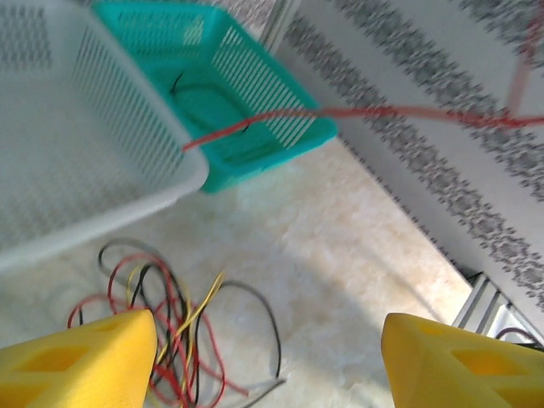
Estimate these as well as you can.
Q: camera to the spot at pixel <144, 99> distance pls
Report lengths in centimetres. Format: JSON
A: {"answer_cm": 41.8}
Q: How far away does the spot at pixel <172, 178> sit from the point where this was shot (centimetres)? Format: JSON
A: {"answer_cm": 41.9}
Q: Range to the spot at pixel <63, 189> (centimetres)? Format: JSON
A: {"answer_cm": 40.2}
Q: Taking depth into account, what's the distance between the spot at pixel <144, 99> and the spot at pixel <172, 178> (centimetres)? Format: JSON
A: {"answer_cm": 10.6}
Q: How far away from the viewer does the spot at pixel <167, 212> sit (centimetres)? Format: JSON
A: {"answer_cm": 45.5}
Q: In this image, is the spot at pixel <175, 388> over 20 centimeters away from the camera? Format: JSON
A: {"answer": true}
